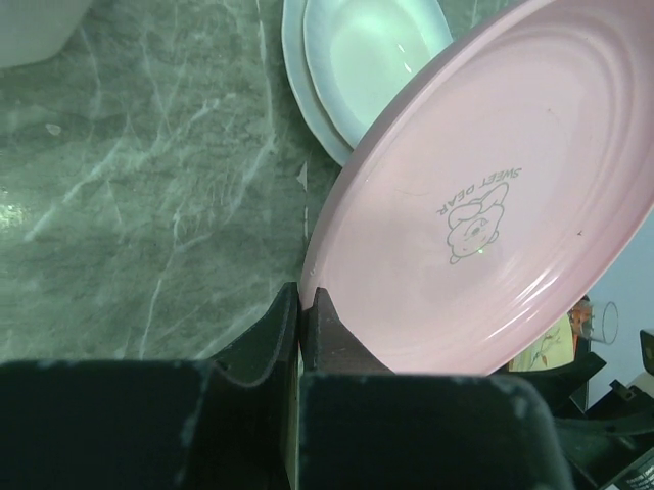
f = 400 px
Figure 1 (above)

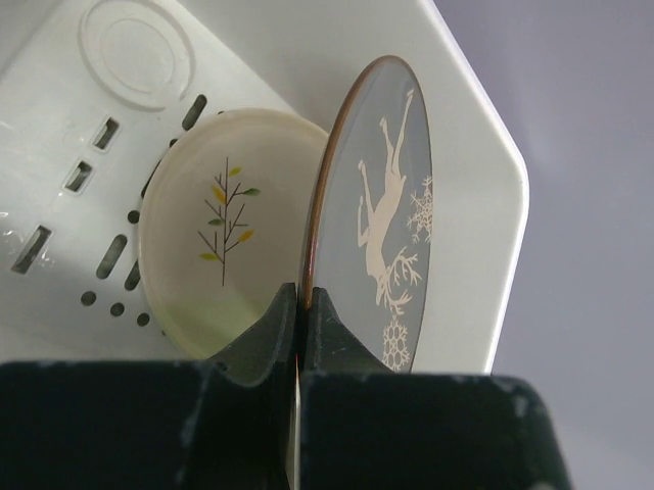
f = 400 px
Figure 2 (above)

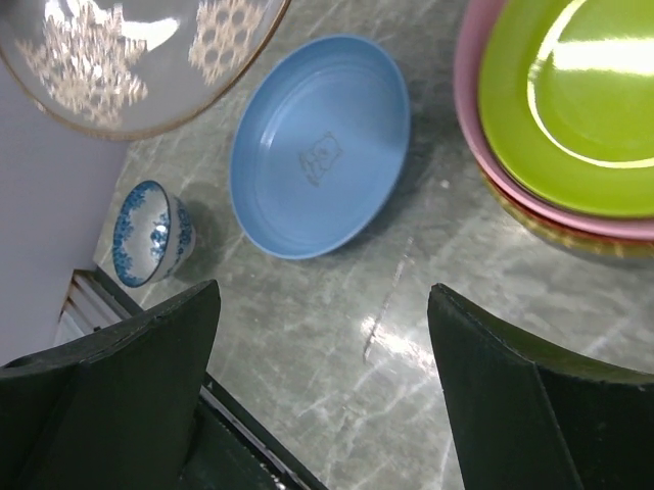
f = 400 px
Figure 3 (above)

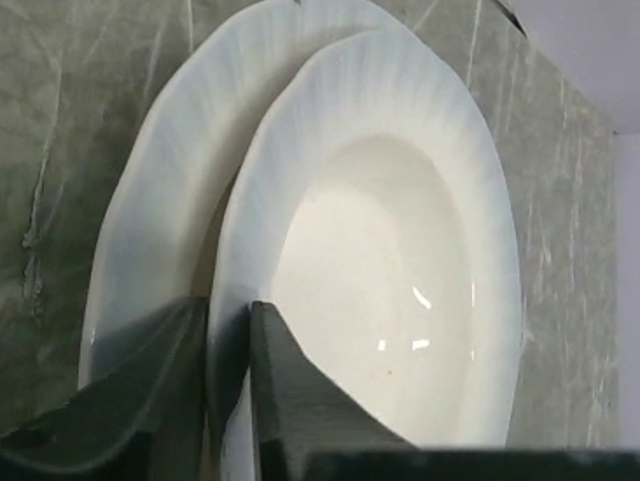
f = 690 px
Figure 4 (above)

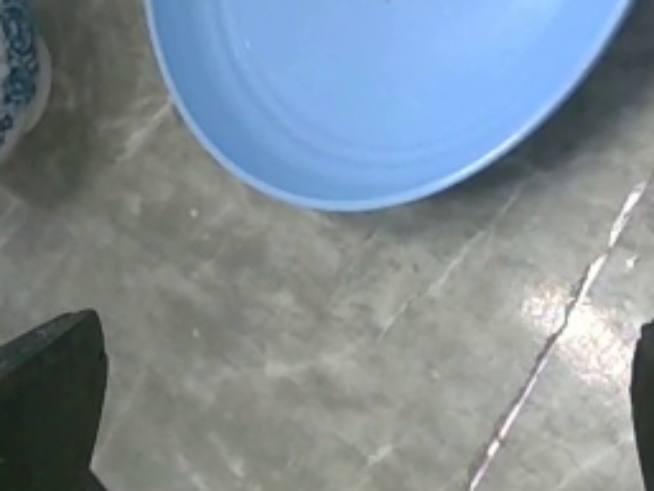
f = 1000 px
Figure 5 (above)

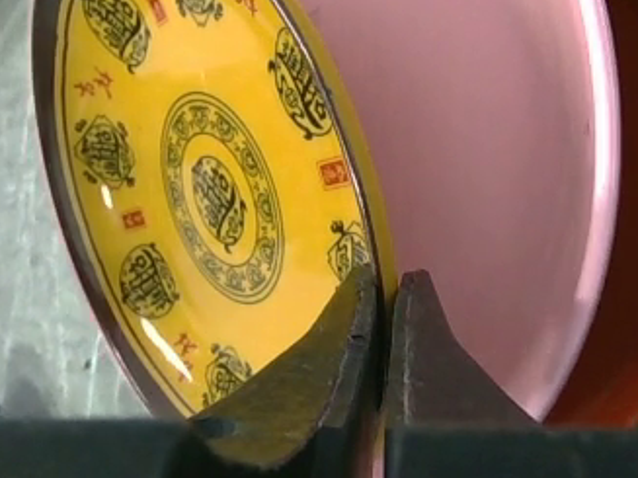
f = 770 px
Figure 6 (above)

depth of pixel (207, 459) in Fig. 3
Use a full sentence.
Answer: The camera depth at pixel (207, 459) in Fig. 3 is 15.8 inches.
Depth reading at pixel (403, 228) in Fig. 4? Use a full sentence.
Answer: Pixel (403, 228) in Fig. 4 appears at a camera distance of 9.2 inches.
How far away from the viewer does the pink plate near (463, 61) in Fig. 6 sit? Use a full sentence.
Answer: From the lens, the pink plate near (463, 61) in Fig. 6 is about 6.6 inches away.
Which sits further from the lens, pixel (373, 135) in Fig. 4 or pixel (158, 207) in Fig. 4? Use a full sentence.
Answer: Between pixel (373, 135) in Fig. 4 and pixel (158, 207) in Fig. 4, the one that lies farther from the camera is pixel (373, 135) in Fig. 4.
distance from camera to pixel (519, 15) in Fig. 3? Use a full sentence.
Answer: The distance from the camera to pixel (519, 15) in Fig. 3 is 8.8 inches.
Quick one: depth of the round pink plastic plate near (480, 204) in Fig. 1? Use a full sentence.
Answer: Relative to the camera, the round pink plastic plate near (480, 204) in Fig. 1 sits at a depth of 6.8 inches.
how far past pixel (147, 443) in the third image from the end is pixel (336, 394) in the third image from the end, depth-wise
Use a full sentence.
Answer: The depth of pixel (336, 394) in the third image from the end exceeds that of pixel (147, 443) in the third image from the end by 0.8 inches.
